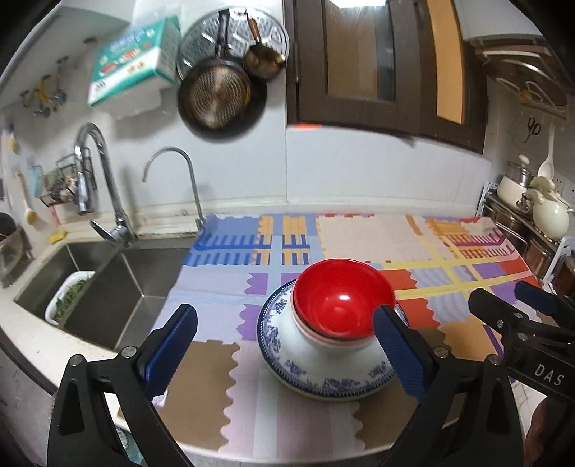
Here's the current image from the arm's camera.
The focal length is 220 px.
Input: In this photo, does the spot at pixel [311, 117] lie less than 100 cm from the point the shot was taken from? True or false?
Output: true
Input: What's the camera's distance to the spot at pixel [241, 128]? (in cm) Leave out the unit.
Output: 47.6
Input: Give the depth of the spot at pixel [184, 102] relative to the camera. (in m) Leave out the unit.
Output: 0.411
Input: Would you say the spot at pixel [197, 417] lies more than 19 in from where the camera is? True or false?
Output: false
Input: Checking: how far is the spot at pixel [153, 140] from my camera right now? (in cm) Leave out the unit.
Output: 48.8
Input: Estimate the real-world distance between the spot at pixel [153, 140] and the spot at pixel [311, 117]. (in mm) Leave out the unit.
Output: 441
